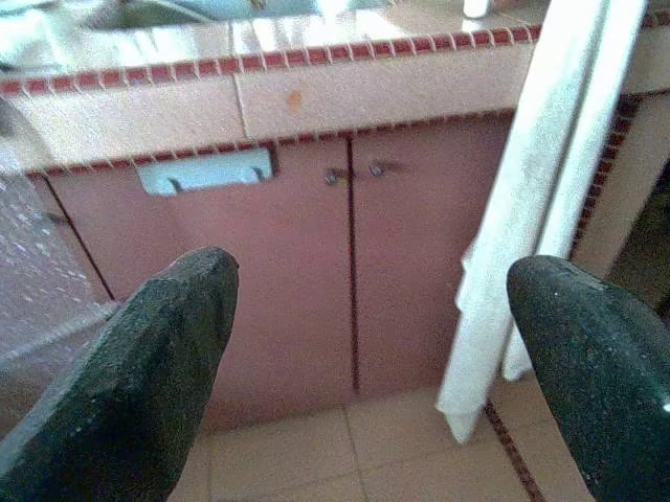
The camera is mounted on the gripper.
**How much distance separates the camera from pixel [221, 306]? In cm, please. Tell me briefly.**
8.7 centimeters from the camera.

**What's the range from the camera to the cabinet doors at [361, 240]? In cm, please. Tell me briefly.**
The cabinet doors at [361, 240] sits about 57.3 centimeters away.

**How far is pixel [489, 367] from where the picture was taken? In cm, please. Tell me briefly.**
The camera is 62.4 centimeters from pixel [489, 367].

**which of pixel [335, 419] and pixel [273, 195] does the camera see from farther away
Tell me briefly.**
Pixel [335, 419] is the more distant one.

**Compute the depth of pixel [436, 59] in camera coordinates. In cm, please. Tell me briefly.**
37.8 centimeters or so.

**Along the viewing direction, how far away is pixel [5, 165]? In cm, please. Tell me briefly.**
35.4 centimeters from the camera.

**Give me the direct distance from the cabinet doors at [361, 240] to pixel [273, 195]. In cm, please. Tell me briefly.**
About 14.5 centimeters.

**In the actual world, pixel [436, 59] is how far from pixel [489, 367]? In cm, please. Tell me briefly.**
Just about 45.3 centimeters.

